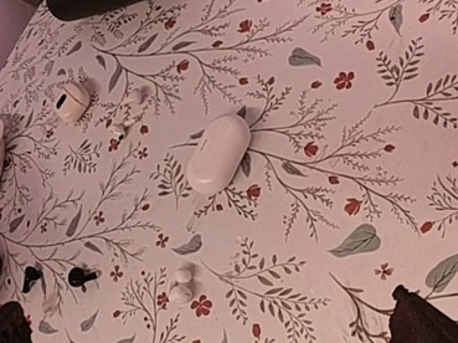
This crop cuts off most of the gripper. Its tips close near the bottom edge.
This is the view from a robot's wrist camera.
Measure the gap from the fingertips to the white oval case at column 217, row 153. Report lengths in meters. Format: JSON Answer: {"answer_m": 0.227}
